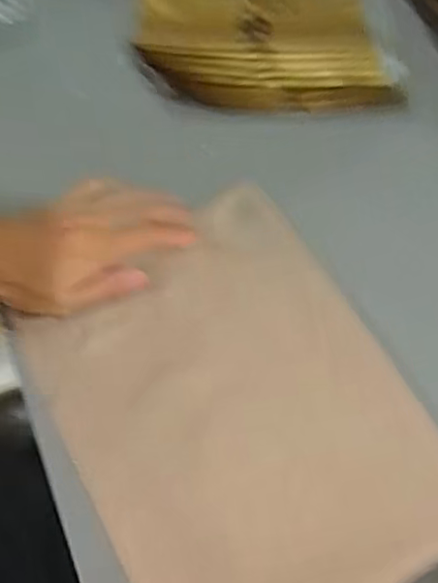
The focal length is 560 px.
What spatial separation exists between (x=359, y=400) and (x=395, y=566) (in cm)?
11.1

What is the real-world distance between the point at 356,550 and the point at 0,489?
334 mm

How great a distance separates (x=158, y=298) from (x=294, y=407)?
0.433ft

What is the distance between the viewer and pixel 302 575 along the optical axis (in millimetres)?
345

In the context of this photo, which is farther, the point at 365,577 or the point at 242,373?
the point at 242,373

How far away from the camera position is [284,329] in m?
0.423

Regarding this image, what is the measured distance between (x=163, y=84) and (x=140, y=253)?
18.8 centimetres

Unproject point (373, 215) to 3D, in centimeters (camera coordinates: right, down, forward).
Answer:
(15.0, -7.3, 53.5)

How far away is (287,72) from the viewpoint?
21.42 inches

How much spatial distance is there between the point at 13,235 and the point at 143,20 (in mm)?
294

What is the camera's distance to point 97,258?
0.431 metres

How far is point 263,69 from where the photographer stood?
544mm

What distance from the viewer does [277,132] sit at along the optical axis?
551 millimetres

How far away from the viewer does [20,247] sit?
1.370 ft

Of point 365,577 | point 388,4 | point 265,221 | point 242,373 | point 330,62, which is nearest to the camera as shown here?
point 365,577

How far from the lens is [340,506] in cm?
36.7

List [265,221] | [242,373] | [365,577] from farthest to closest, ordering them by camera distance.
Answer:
1. [265,221]
2. [242,373]
3. [365,577]

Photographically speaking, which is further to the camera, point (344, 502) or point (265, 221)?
point (265, 221)

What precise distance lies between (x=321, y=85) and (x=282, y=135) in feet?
0.196

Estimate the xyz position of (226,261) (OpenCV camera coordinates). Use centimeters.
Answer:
(0.7, -2.3, 44.7)

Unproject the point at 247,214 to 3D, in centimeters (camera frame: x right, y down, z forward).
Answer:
(2.4, -6.2, 45.6)

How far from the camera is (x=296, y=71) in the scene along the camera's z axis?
0.542m

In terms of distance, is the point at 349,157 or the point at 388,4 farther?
the point at 388,4
